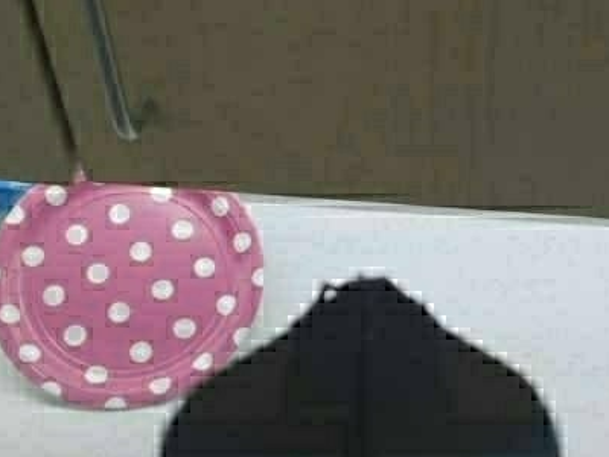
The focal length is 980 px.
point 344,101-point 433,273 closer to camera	point 344,101
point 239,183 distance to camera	15.3 in
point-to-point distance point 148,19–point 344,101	2.8 in
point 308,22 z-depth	13.0 in
